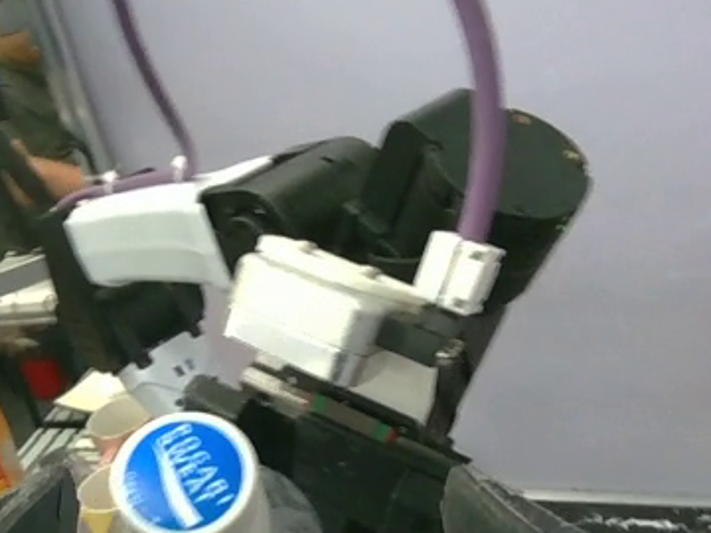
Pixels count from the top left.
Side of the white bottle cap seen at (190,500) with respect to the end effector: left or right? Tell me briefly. Hmm, left.
